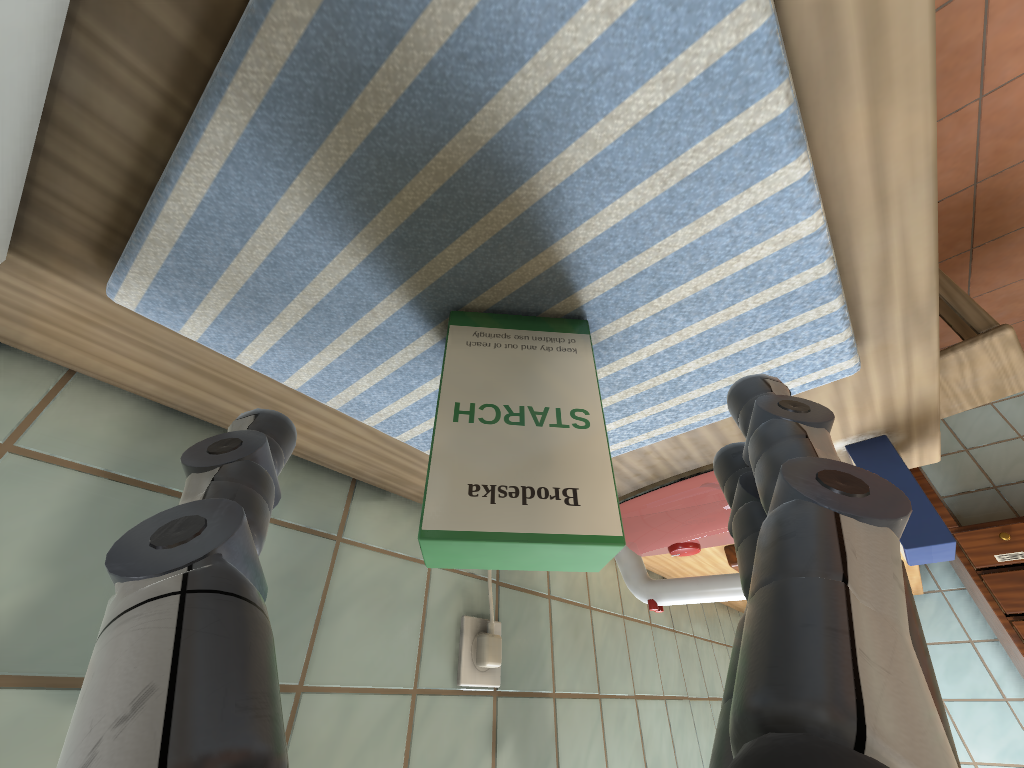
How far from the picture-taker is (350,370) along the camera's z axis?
0.339 metres

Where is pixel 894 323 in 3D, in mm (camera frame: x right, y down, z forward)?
(309, -49, 327)

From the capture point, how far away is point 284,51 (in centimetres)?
17.4

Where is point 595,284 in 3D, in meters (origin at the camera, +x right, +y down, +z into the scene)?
(0.056, -0.066, 0.270)

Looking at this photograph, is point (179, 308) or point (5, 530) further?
point (5, 530)

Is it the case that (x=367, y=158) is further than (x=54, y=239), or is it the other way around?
(x=54, y=239)

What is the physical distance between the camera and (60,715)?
11.64 inches

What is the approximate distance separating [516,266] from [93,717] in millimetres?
246

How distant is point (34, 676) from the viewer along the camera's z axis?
0.295 metres

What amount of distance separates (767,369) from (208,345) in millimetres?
451

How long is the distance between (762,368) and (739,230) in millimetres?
145

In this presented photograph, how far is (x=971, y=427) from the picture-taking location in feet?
5.128

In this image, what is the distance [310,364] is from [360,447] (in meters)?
0.179

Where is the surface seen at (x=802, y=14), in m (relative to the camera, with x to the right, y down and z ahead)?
(0.130, -0.165, 0.181)

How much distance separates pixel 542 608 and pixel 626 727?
0.317 m

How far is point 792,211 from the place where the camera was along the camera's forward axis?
9.04 inches

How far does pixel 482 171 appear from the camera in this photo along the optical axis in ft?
0.697

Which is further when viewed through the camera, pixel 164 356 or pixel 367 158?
pixel 164 356

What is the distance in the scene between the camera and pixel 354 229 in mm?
239

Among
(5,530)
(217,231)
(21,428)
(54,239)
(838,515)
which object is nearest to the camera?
(838,515)

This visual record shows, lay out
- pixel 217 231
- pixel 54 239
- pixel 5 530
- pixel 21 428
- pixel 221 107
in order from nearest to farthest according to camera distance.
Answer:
pixel 221 107
pixel 217 231
pixel 54 239
pixel 5 530
pixel 21 428

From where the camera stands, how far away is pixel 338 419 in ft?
1.436

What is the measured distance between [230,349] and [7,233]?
0.128 meters
